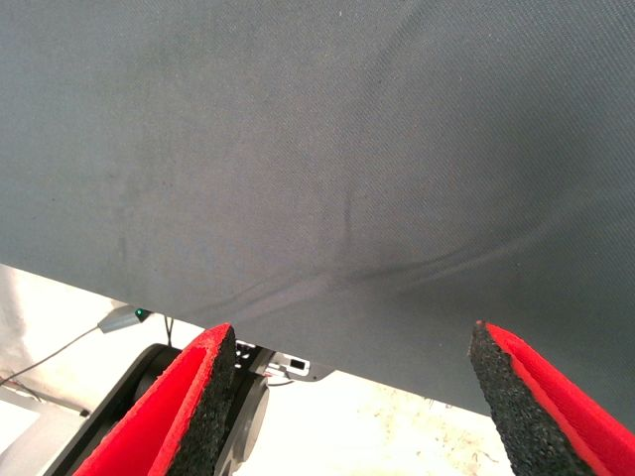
Operator: From this vantage point, how far off is the surface at [187, 85]? Answer in a sentence.
Robot: It's roughly 0.159 meters from the lens.
Operator: Please tell me the depth of the surface at [198, 83] as seen from the camera. Tell me briefly.
Robot: 0.158 meters from the camera.
Operator: How far does the surface at [429, 305] lie from the point of view of this shot? Tell me briefly.
Robot: 0.178 meters from the camera.
